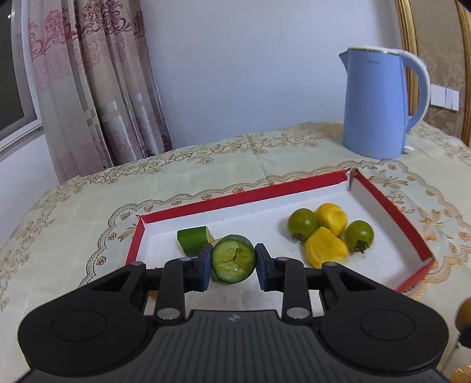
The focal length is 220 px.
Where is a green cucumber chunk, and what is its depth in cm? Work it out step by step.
Position in the image: (192, 240)
Edge pixels: (181, 246), (210, 232)
Span in the image = √((210 - 181)² + (246 - 232)²) = 32 px
True span ≈ 3.7 cm
Depth = focal length · true span / span in the image = 220 · 3.7 / 32 = 25.4 cm
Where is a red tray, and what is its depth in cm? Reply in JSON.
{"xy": [391, 206], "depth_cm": 21.8}
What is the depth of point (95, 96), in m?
0.69
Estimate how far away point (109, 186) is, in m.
0.47
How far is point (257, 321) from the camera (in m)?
0.06
